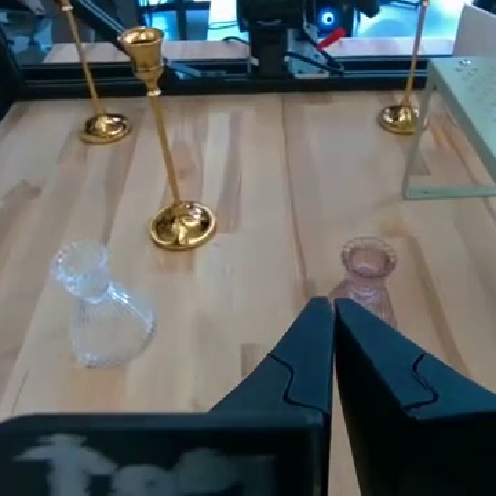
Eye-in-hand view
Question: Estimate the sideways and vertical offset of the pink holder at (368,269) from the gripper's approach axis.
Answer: The gripper should go 3.7cm right and 6.9cm down.

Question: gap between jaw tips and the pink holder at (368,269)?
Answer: 20.4cm away.

